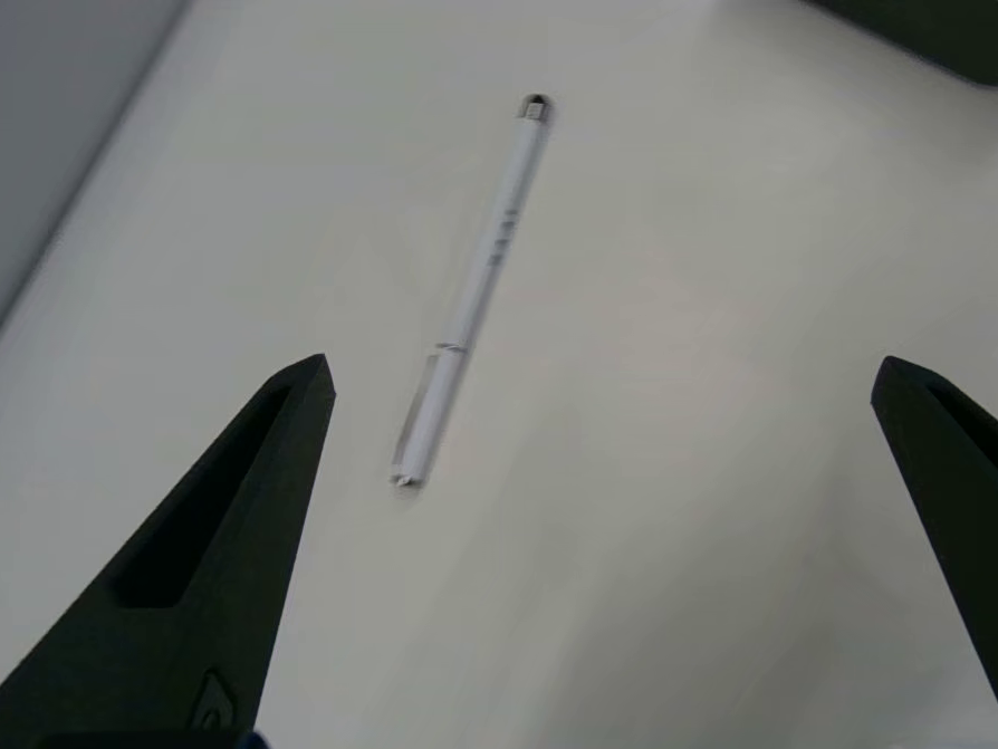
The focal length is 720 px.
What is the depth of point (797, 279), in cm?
22.8
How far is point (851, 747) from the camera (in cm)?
20.7
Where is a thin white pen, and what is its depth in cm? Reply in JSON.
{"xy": [421, 433], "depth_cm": 24.1}
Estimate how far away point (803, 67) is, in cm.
23.6
